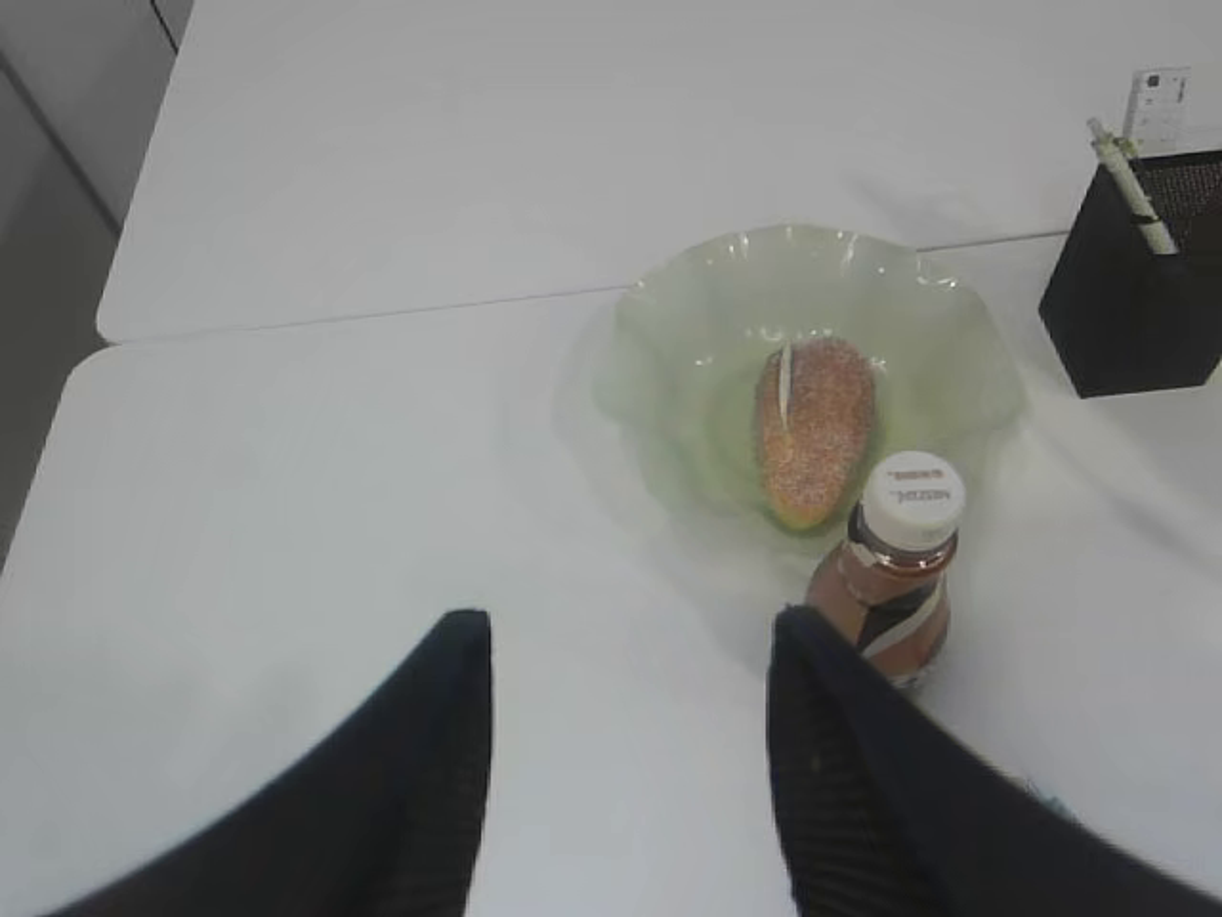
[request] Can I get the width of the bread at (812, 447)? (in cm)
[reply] Roughly 5.5 cm.
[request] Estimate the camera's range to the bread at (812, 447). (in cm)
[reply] Roughly 46.1 cm.
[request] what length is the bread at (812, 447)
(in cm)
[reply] Roughly 10.1 cm.
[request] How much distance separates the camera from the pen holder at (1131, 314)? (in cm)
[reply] Roughly 48.2 cm.
